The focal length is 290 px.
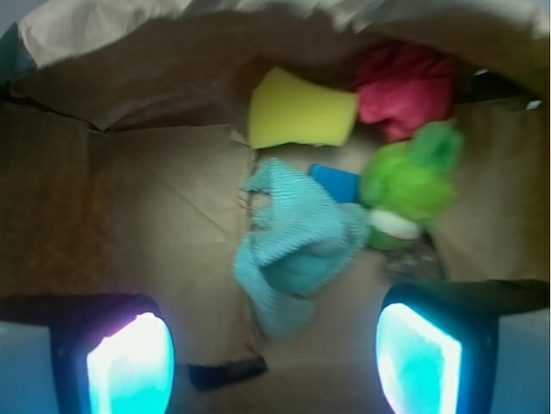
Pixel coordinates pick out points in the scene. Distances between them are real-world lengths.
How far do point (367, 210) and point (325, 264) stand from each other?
34 millimetres

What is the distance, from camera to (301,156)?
0.170m

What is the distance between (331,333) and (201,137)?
0.477 feet

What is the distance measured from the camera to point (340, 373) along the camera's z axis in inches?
6.65

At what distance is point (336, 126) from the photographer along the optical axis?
12.8 centimetres

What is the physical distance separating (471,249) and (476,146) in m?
0.061

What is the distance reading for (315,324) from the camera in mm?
171

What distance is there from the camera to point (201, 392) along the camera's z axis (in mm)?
176

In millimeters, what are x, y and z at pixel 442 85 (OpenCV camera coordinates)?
(80, -55, 120)

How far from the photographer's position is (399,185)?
4.81 inches

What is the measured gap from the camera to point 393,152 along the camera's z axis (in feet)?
0.407

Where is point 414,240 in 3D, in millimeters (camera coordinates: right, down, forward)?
(77, 15, 140)

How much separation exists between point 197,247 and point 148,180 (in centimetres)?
5.3

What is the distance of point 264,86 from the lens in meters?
0.139

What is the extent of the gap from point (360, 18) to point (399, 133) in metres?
0.059

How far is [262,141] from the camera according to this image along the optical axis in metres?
0.159

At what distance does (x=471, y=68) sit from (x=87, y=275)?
0.750 feet

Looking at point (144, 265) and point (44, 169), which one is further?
point (144, 265)

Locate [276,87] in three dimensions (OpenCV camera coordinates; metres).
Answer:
(0.007, -0.060, 0.137)
